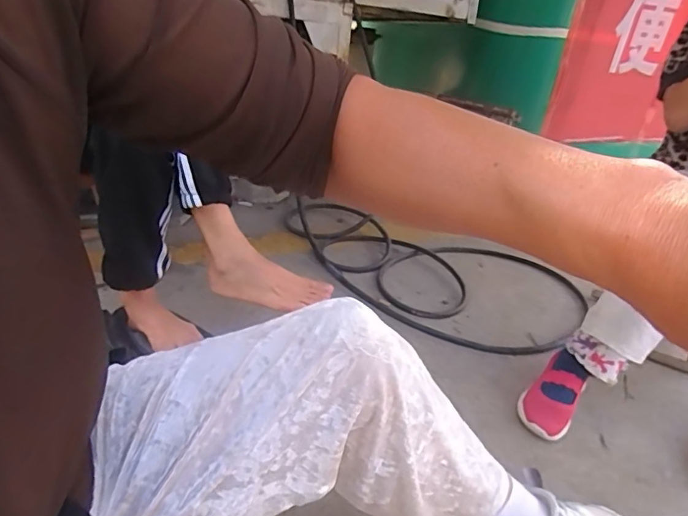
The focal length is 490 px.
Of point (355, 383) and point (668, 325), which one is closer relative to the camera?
point (668, 325)

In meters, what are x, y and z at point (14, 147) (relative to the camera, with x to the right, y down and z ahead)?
(-0.145, -0.048, 0.216)

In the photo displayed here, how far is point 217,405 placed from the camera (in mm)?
457

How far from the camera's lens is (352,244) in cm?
144.0

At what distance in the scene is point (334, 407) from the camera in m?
0.480

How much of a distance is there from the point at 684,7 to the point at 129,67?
6.720ft

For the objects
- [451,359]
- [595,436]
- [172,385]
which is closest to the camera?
[172,385]

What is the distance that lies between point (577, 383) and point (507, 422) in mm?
154

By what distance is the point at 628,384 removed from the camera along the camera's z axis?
1072 millimetres

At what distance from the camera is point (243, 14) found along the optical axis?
0.268 m

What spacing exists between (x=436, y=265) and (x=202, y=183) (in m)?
0.777

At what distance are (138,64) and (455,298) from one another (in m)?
1.123

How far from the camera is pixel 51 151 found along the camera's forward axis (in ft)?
0.766

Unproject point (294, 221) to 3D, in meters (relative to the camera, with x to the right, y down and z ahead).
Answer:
(-0.157, -0.116, 1.564)

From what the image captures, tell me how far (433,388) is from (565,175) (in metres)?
0.402

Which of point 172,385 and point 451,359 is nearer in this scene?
point 172,385

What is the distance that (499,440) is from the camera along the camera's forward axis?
2.968ft

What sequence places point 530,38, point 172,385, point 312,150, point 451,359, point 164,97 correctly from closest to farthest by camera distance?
point 164,97, point 312,150, point 172,385, point 451,359, point 530,38

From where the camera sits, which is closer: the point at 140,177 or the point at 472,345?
the point at 140,177

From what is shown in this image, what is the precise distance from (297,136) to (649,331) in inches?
30.37

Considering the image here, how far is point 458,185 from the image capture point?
0.257m

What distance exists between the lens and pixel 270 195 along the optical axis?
1606 millimetres

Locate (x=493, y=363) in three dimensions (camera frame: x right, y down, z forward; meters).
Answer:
(0.327, 0.229, 1.071)
